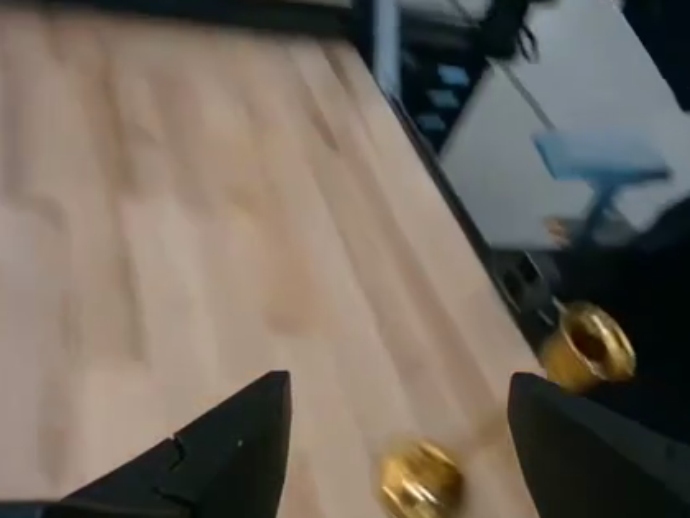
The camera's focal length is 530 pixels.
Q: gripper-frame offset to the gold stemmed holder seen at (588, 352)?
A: Right: 91 mm, then down: 45 mm, then forward: 113 mm.
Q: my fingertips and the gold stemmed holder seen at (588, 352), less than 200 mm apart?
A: Yes.
